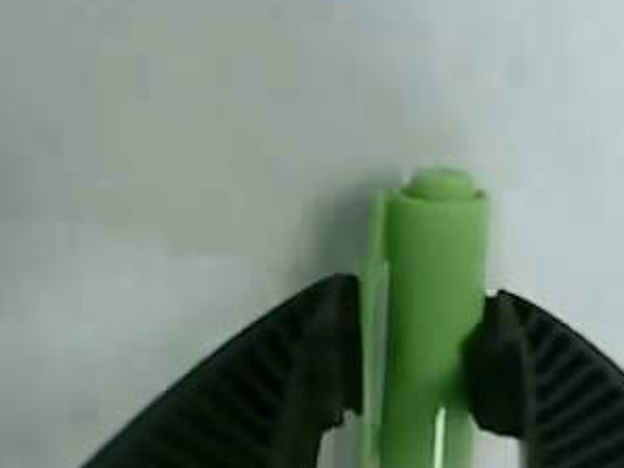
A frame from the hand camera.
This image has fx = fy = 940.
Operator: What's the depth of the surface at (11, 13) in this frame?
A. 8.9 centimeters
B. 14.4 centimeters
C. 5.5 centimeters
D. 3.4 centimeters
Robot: B
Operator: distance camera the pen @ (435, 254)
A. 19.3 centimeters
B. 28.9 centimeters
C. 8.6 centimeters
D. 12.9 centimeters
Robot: D
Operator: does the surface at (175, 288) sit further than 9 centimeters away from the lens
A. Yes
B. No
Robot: A
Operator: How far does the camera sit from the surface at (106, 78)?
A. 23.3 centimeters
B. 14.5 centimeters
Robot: B
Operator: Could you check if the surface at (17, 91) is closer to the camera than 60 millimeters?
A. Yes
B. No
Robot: B
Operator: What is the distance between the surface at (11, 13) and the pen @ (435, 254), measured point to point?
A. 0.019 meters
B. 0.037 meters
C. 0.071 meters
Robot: C
